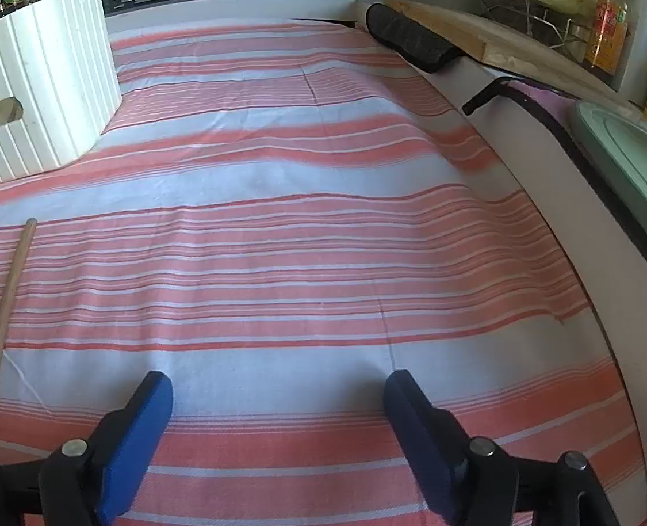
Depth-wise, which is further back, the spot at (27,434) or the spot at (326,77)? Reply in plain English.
The spot at (326,77) is deeper.
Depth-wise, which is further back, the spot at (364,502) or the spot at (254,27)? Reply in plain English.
The spot at (254,27) is deeper.
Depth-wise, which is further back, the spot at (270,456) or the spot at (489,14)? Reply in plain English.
The spot at (489,14) is deeper.
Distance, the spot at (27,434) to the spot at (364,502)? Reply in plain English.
About 126 millimetres apart.
